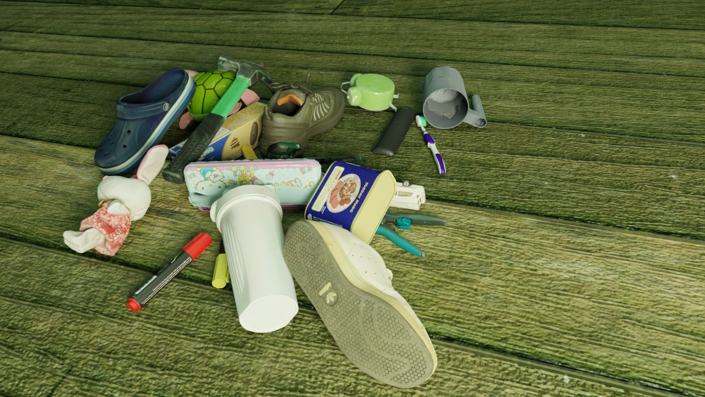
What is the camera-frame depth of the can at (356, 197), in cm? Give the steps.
Edge pixels: (319, 183), (387, 210)
Physical size across the view ≈ 10.6 cm
Apparent size = √((387 - 319)² + (210 - 183)²) = 73 px
Focal length ≈ 510 px
Depth = focal length × physical size / apparent size = 510 × 10.6 / 73 = 74.1 cm
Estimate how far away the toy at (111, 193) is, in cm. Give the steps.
Edge pixels: (160, 145), (83, 252)
Physical size across the view ≈ 20.5 cm
Apparent size = √((160 - 83)² + (252 - 145)²) = 132 px
Depth = focal length × physical size / apparent size = 510 × 20.5 / 132 = 79.2 cm
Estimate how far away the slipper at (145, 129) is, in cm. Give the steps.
Edge pixels: (181, 69), (101, 172)
Physical size across the view ≈ 24.4 cm
Apparent size = √((181 - 101)² + (172 - 69)²) = 130 px
Depth = focal length × physical size / apparent size = 510 × 24.4 / 130 = 95.7 cm
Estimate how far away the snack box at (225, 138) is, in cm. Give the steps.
Edge pixels: (170, 156), (265, 104)
Physical size across the view ≈ 19.9 cm
Apparent size = √((265 - 170)² + (156 - 104)²) = 108 px
Depth = focal length × physical size / apparent size = 510 × 19.9 / 108 = 94.0 cm
